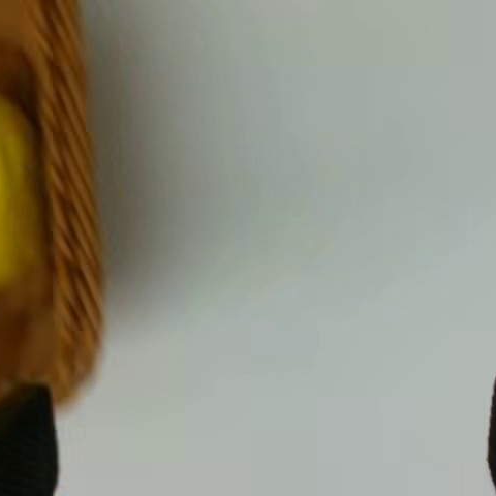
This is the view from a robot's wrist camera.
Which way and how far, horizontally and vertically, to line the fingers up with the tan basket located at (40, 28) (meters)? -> Left 0.081 metres, then up 0.062 metres
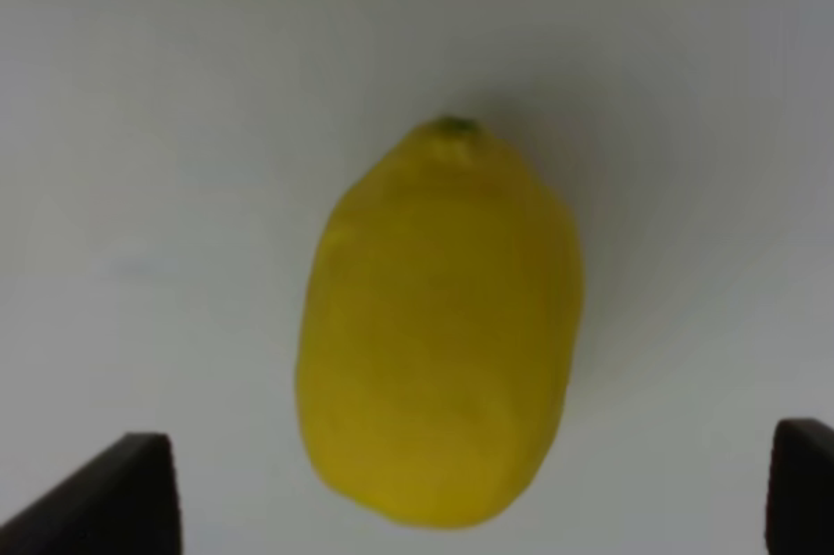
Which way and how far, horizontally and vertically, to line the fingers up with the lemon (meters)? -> Left 0.004 metres, then up 0.005 metres
